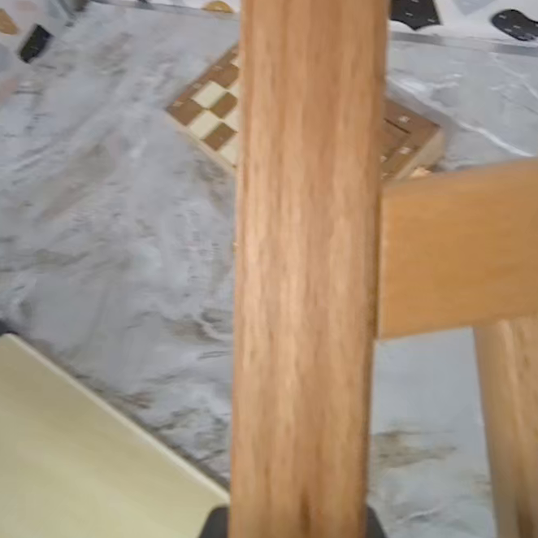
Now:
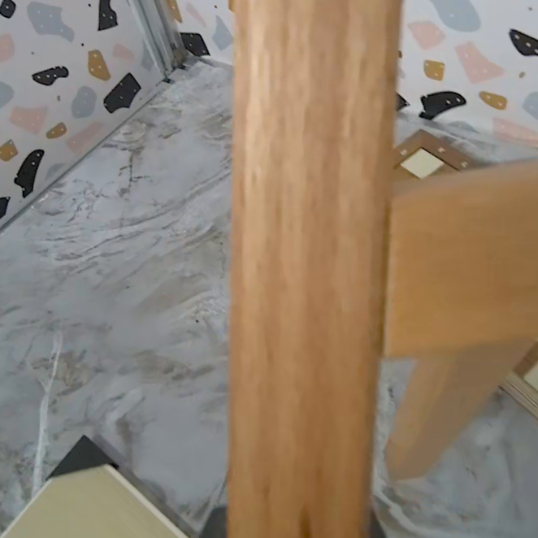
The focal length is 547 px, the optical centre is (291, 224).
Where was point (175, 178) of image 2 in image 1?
[68, 109]
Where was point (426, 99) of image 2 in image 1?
hidden
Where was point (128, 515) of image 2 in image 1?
[25, 365]
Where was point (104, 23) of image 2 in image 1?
out of view
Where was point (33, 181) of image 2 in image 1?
out of view
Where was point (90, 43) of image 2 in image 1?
out of view
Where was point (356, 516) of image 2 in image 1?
on the gripper
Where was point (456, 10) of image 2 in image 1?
out of view
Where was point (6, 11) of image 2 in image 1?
out of view
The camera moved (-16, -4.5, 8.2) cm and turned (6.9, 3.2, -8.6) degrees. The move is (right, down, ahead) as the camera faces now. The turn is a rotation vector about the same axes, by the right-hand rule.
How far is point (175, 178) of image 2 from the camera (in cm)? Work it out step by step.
Same point in image 1: (68, 109)
Lens distortion: small, but non-square pixels can throw off triangulation
Estimated depth ≈ 54.4 cm
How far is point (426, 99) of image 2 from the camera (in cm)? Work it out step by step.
Same point in image 1: hidden, so can't triangulate
Estimated depth ≈ 54.6 cm
